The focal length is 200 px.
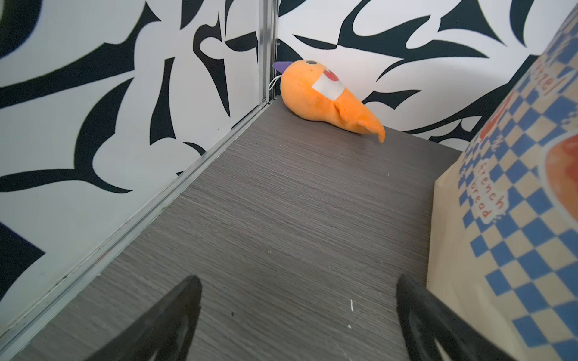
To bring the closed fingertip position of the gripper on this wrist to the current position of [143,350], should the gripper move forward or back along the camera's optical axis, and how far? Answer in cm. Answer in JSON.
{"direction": "back", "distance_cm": 3.2}

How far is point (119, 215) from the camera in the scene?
28.3 centimetres

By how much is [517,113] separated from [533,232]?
0.09 meters

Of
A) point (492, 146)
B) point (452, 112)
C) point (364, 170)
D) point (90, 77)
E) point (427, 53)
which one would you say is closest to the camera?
point (492, 146)

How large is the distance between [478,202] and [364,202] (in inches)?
5.91

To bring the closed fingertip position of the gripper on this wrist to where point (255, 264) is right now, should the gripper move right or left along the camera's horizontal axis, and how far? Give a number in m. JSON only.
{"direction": "left", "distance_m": 0.045}

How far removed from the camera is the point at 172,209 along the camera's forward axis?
25.6 centimetres

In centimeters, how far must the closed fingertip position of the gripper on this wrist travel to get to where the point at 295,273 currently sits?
13.7

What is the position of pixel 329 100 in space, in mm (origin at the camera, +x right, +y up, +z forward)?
(61, 126, 377)

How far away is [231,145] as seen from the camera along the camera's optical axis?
351mm

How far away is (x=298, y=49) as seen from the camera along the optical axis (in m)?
0.47

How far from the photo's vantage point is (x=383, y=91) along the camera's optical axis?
1.498ft

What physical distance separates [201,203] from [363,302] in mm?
223

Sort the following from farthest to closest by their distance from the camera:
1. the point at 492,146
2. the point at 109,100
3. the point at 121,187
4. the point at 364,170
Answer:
the point at 364,170 → the point at 121,187 → the point at 109,100 → the point at 492,146

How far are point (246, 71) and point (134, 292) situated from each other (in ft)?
1.37

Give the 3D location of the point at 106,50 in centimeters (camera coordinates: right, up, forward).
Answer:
(-20.1, 12.0, 21.1)

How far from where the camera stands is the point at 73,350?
16.1 cm

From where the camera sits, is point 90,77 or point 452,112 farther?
point 452,112

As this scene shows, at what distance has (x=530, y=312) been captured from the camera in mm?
107

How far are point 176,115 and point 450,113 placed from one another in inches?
21.18

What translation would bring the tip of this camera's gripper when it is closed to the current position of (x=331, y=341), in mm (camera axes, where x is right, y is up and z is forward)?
(33, -94, 91)

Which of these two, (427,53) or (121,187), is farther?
(427,53)

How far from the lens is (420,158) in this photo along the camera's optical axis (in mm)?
395

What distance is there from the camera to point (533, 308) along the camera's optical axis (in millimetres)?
106

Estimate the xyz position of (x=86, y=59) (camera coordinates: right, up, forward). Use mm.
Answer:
(-209, 105, 199)

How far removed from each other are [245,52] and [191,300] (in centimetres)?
45.1

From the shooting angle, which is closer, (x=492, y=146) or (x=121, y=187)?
(x=492, y=146)
